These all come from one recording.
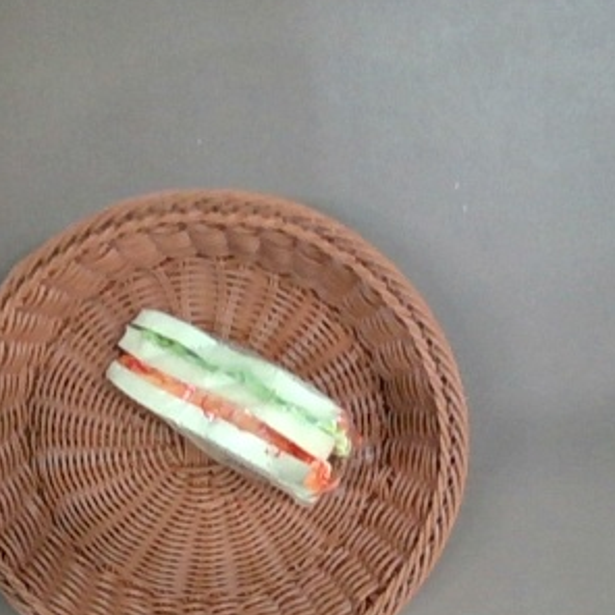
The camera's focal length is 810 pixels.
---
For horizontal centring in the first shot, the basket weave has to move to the right.
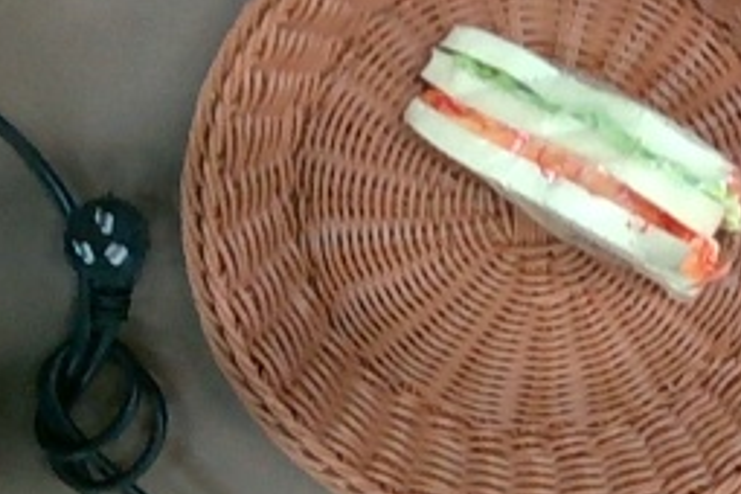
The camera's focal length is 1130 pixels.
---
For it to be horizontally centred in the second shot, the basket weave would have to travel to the left.
